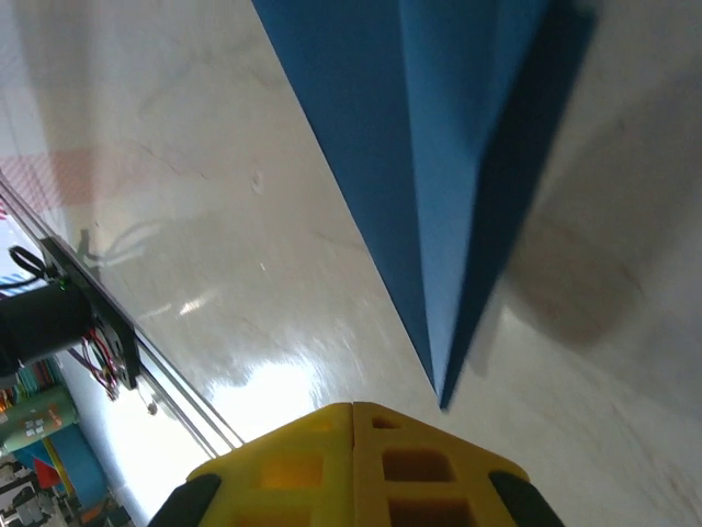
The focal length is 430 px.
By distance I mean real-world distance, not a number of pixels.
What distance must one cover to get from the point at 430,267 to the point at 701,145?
0.061 metres

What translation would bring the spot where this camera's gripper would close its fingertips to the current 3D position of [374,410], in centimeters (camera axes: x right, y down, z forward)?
(0.4, -0.6, -0.8)

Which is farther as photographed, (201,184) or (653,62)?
(201,184)

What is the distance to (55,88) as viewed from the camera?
28.2 cm

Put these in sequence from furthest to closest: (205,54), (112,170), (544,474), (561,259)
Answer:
(112,170)
(205,54)
(544,474)
(561,259)

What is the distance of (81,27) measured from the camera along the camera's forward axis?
22.3 centimetres

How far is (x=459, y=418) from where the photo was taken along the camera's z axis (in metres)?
0.127

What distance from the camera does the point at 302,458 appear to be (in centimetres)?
7.2

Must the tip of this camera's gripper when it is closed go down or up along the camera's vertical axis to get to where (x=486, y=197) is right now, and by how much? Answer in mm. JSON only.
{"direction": "up", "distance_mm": 51}

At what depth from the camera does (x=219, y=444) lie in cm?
28.3

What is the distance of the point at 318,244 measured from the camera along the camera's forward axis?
0.146 meters

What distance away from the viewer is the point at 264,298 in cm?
18.2

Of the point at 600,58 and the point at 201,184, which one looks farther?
the point at 201,184

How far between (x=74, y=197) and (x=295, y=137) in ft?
0.917

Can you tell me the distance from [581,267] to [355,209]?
63 mm

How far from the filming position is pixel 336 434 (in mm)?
76

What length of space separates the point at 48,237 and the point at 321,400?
0.414m

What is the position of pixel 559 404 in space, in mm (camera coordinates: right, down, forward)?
(52, 34, 103)

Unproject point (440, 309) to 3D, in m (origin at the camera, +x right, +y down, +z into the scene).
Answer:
(0.025, 0.012, 0.116)

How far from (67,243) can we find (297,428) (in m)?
0.411

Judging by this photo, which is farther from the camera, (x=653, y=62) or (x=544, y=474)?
(x=544, y=474)

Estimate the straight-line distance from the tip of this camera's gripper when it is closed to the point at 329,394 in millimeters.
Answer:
81

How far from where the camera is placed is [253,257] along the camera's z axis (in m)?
0.177

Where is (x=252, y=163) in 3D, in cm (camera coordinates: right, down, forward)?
(-3.4, -3.7, 15.7)

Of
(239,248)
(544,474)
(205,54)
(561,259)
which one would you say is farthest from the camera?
(239,248)

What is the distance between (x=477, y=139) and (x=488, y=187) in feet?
0.035

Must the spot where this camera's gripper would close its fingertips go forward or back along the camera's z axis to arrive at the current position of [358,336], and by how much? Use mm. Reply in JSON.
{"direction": "forward", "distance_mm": 55}
